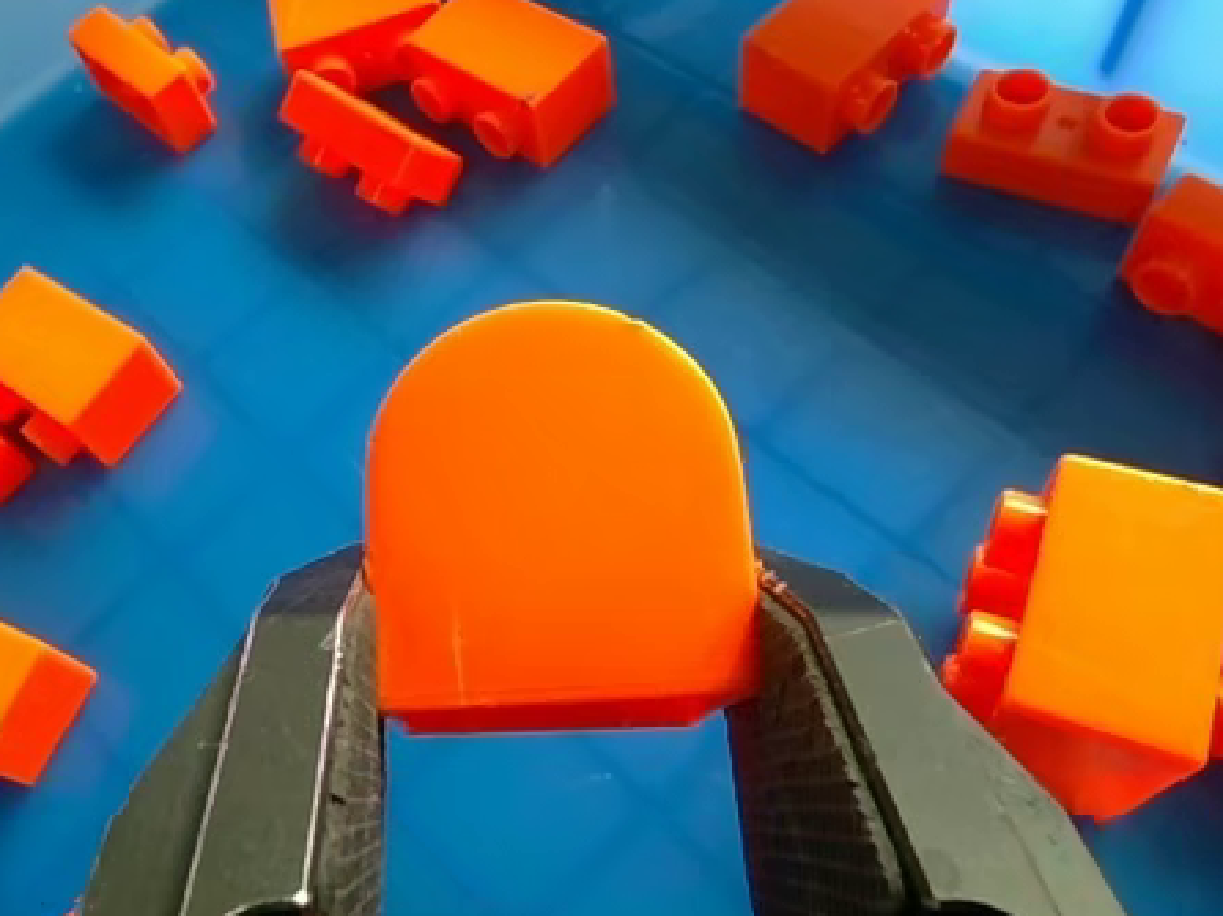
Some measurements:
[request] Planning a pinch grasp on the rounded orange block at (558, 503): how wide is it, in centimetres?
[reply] 3.2
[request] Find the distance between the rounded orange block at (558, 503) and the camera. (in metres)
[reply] 0.089
